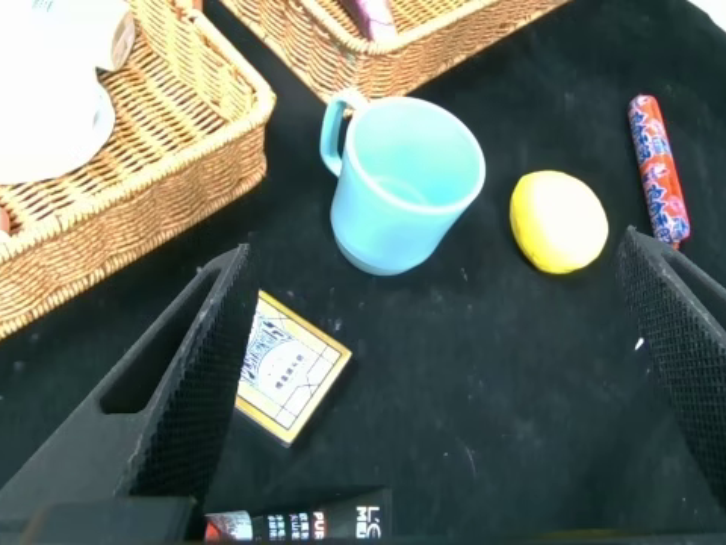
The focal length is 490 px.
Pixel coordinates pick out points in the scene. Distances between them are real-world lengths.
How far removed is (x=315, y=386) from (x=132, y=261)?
0.445ft

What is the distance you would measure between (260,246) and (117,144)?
115 mm

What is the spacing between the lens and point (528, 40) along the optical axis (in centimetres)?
49.0

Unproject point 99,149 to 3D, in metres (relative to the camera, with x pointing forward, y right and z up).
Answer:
(0.317, -0.165, 0.077)

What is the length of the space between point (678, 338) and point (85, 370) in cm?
28.0

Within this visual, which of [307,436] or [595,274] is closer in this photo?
[307,436]

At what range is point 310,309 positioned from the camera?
0.31m

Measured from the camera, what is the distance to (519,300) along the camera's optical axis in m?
0.35

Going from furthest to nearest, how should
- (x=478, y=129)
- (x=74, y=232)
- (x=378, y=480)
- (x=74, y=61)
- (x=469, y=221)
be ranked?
(x=478, y=129), (x=469, y=221), (x=74, y=61), (x=378, y=480), (x=74, y=232)

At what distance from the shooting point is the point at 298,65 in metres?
0.39

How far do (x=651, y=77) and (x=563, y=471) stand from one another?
1.436 feet

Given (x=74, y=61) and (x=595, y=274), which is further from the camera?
(x=595, y=274)

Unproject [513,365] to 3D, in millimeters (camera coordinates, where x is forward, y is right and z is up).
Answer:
(322, 102, -63)

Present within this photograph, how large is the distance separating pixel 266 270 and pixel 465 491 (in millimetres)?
180

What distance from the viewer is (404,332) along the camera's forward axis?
1.047 feet

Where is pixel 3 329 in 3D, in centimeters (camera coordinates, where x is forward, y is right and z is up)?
(26.6, -18.6, -3.0)

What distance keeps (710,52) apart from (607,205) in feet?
1.07

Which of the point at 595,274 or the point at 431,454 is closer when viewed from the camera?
the point at 431,454

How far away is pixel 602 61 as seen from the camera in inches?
19.68

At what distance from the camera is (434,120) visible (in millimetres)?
286

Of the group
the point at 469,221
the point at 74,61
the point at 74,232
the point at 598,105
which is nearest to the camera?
the point at 74,232

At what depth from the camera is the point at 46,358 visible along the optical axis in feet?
0.89

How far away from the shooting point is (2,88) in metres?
0.29
